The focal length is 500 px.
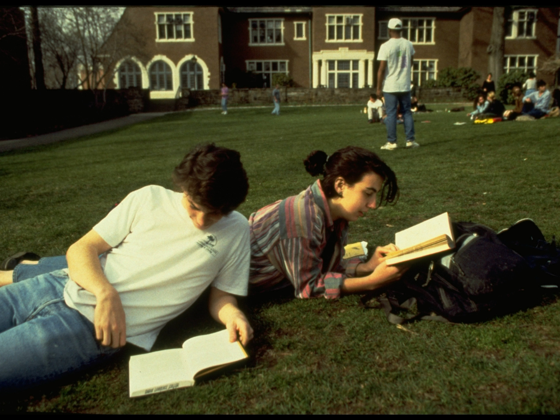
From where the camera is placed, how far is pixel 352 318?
2.70 m

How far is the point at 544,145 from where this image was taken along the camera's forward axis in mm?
8512

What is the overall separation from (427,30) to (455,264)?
41794 millimetres

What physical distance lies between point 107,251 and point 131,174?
5626 millimetres

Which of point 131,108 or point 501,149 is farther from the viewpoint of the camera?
point 131,108

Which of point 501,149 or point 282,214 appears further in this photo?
point 501,149

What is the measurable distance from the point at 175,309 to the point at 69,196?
4610 mm

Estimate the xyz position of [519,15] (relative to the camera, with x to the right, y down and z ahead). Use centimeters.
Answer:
(1809, -1466, 3786)

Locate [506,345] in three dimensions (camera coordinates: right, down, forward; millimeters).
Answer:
(1052, 629, 2329)

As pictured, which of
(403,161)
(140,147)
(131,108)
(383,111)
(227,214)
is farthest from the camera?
(131,108)

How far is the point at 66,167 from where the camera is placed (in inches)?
354

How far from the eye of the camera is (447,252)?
2.74 m

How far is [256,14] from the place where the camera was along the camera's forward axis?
38.9 meters

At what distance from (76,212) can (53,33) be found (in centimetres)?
2265

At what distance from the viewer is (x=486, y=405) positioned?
1.90 m

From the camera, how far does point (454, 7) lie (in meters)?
38.9

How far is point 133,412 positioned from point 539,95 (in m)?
15.9

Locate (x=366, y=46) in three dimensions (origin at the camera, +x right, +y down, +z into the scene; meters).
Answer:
(6.71, -12.71, 39.05)

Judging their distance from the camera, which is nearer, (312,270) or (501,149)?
(312,270)

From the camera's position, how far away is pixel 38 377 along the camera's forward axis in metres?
2.07

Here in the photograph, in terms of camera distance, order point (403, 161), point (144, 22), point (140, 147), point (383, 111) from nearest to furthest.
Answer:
1. point (403, 161)
2. point (140, 147)
3. point (383, 111)
4. point (144, 22)

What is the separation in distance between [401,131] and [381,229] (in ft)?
28.9

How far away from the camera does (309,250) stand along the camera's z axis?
268cm
